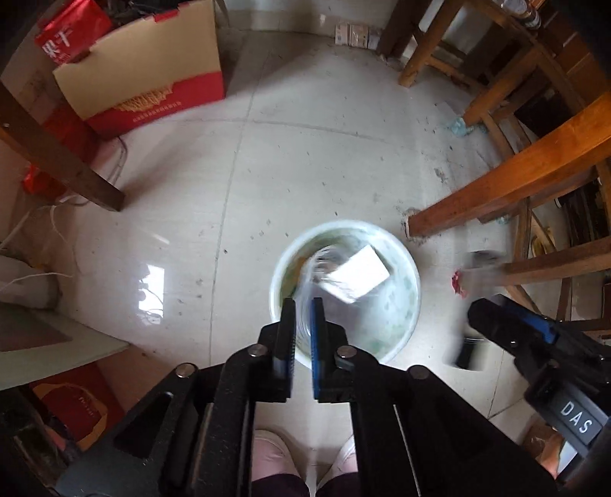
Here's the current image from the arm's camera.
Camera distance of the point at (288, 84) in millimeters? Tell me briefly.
That's 482 millimeters.

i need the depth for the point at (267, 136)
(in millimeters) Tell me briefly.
Estimated at 444 millimeters.

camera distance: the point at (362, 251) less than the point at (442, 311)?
yes

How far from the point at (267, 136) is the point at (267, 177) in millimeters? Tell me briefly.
I get 97 millimeters.

